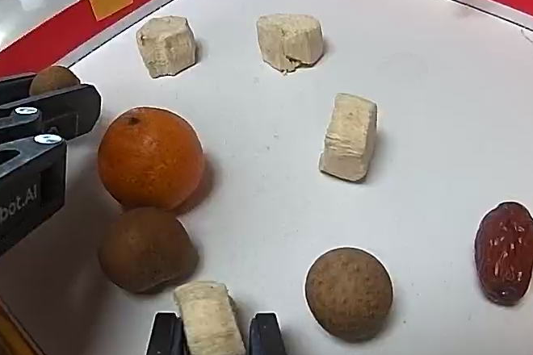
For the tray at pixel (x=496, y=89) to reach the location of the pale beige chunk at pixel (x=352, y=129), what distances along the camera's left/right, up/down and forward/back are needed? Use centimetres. left: 8 centimeters, down: 2 centimeters, back: 3 centimeters
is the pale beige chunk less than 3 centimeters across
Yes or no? yes
